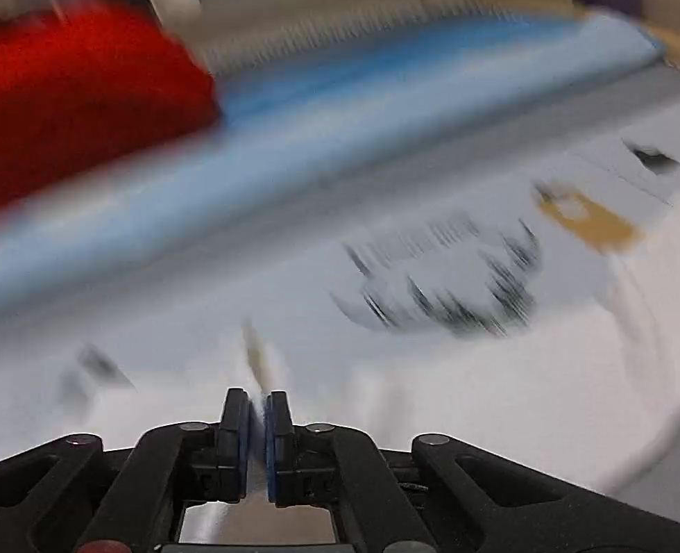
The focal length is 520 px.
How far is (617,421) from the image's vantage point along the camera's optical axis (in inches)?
11.29

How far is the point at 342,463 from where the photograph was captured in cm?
8.5

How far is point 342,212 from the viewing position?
52.1 centimetres

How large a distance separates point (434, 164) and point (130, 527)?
0.55 metres

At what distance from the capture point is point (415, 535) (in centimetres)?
6.3

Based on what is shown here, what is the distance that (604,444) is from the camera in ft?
0.91

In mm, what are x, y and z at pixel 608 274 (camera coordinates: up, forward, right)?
(2, 391, 224)

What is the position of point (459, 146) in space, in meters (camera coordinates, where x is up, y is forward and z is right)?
(0.153, 0.595, 0.145)

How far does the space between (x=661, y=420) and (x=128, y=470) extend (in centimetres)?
32.2

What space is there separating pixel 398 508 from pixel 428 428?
0.25 m

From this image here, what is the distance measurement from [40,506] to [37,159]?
2.244ft

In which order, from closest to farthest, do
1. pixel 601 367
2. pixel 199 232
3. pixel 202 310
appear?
pixel 601 367
pixel 202 310
pixel 199 232

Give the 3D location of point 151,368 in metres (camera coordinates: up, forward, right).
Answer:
(-0.073, 0.386, -0.147)

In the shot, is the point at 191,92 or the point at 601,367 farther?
the point at 191,92

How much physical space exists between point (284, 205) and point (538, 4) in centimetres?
92.2

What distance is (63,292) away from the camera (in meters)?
0.49

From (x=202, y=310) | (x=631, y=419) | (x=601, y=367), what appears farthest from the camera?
(x=202, y=310)

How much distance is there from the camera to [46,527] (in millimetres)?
57

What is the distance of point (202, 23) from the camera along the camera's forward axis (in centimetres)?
107.1

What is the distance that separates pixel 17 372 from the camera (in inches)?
15.79

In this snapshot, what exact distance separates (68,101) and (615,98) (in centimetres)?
76.1

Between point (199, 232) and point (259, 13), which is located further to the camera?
point (259, 13)

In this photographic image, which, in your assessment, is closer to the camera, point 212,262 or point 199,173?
point 212,262
